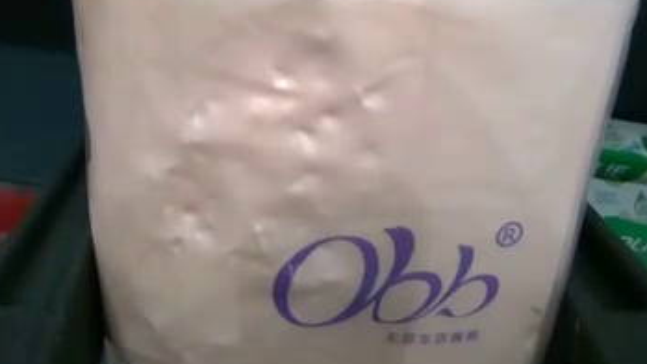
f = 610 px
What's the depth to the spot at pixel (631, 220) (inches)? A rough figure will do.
I'd estimate 16 inches.
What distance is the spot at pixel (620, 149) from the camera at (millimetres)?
Close to 454 millimetres.
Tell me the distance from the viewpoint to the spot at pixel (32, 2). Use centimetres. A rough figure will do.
Maybe 50 centimetres.
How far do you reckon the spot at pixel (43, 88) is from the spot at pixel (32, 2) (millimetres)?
Roughly 98 millimetres in a straight line.
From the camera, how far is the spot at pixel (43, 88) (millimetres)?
I'd say 459 millimetres.
